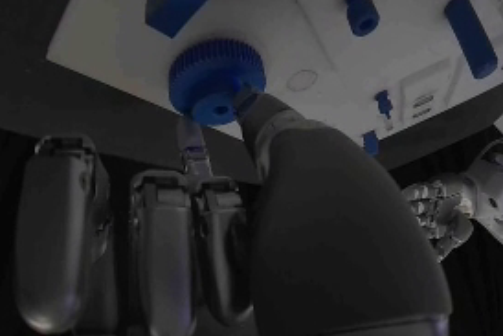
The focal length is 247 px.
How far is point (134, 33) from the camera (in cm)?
10.7
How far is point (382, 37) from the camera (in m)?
0.123
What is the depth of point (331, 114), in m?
0.237
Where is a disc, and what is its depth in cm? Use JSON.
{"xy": [209, 74], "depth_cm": 12.7}
